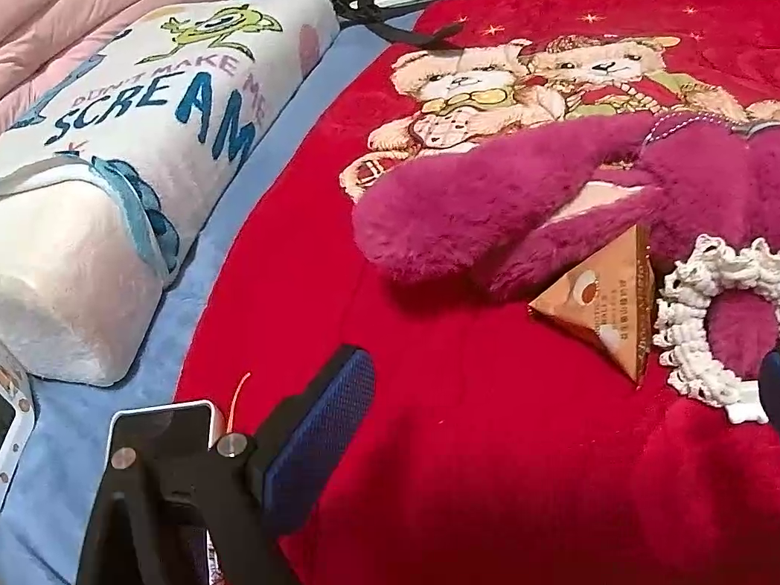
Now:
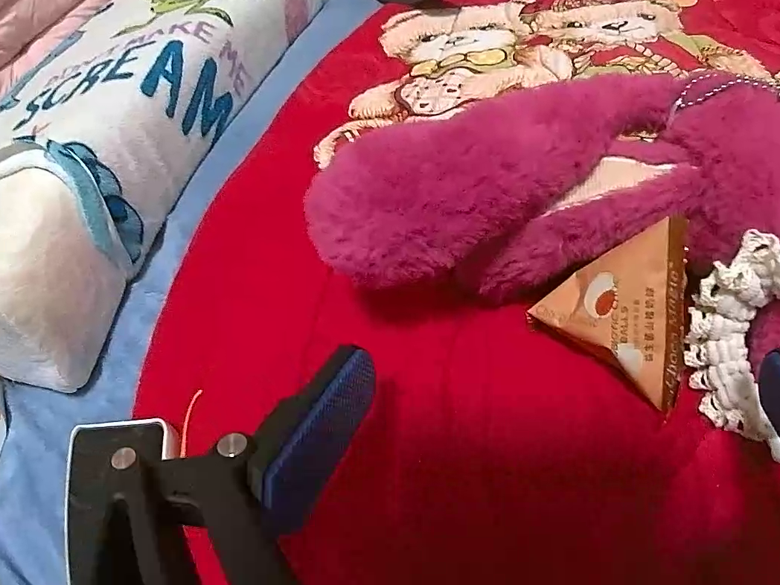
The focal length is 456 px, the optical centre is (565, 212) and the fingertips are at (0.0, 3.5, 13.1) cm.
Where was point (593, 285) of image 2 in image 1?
[580, 280]
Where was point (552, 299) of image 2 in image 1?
[548, 293]
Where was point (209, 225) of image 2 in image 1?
[243, 240]
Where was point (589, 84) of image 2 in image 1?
[577, 124]
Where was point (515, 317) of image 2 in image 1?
[518, 309]
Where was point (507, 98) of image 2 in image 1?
[509, 135]
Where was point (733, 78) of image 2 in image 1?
[693, 116]
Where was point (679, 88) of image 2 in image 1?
[650, 126]
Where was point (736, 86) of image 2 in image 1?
[694, 123]
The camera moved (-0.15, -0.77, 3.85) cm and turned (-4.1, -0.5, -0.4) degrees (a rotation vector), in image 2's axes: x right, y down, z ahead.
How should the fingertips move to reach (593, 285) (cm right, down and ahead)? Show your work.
Same point in image 1: (580, 280)
Lens distortion: small
With the camera's turn undone = (580, 280) rotated by (4.1, 0.5, 0.4) degrees = (583, 247)
Shift in y = 247 − 285 = -38 px
Pixels from centre = 247 − 212 = 35 px
Depth = (focal length × move down − pixels from centre × move ahead) / shift = (456 × (-0.77) − 35 × 3.85) / (-38) = (-351.12 − 134.75) / (-38) = -485.87 / (-38) = 12.8 cm
Right of the camera = (x − centre x) × depth / focal length = (593 − 565) × 12.8 / 456 = 0.8 cm
Down from the camera = (y − centre y) × depth / focal length = (285 − 212) × 12.8 / 456 = 2.0 cm
Offset = (right, down, depth) − fingertips = (0.8, 2.0, 12.8) − (0.0, 3.5, 13.1) = (0.8, -1.5, -0.3) cm
If I closed now, would that point be between the fingertips? maybe
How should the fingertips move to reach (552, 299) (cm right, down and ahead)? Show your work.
Same point in image 1: (548, 293)
Lens distortion: small
With the camera's turn undone = (548, 293) rotated by (4.1, 0.5, 0.4) degrees = (552, 260)
Shift in y = 260 − 299 = -39 px
Pixels from centre = 260 − 212 = 48 px
Depth = (focal length × move down − pixels from centre × move ahead) / shift = (456 × (-0.77) − 48 × 3.85) / (-39) = (-351.12 − 184.8) / (-39) = -535.92 / (-39) = 13.7 cm
Right of the camera = (x − centre x) × depth / focal length = (552 − 565) × 13.7 / 456 = -0.4 cm
Down from the camera = (y − centre y) × depth / focal length = (299 − 212) × 13.7 / 456 = 2.6 cm
Offset = (right, down, depth) − fingertips = (-0.4, 2.6, 13.7) − (0.0, 3.5, 13.1) = (-0.4, -0.9, 0.6) cm
If I closed now, would that point be between the fingertips? maybe
